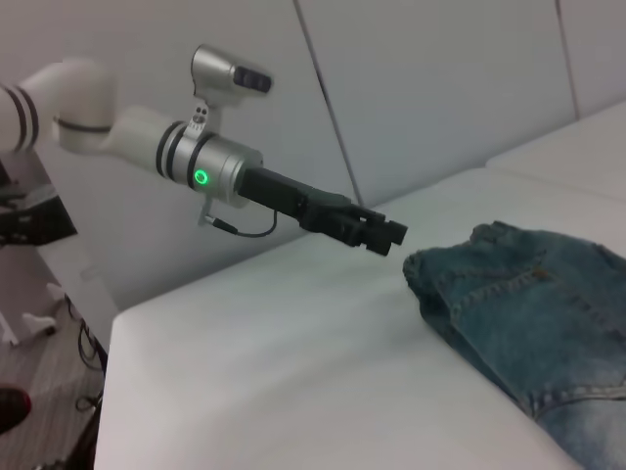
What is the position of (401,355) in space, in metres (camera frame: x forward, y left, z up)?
(0.502, -0.069, -0.101)

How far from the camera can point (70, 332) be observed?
2.808 meters

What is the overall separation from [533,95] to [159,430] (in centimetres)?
72.0

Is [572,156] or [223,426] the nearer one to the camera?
[223,426]

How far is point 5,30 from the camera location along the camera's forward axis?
2.291 ft

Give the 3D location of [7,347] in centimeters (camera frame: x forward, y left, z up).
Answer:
(291.9, 152.3, -54.0)

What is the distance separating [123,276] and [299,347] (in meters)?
0.381

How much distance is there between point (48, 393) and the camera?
2282 mm

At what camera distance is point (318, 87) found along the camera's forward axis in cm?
81.0

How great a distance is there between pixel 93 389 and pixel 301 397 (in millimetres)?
1911

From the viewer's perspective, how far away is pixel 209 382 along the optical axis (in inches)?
22.46

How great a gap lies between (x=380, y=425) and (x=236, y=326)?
0.277 m

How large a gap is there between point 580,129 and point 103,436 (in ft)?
2.530

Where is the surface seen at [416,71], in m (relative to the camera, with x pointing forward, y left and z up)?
(0.846, -0.137, 0.234)

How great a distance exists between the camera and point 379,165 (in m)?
0.870

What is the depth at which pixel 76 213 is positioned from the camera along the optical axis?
800 mm

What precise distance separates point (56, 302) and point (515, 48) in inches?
114.03

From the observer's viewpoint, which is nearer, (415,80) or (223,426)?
(223,426)

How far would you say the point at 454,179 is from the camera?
2.915 feet

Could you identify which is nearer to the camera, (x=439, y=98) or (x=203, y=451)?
(x=203, y=451)

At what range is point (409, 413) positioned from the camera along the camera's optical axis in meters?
0.430
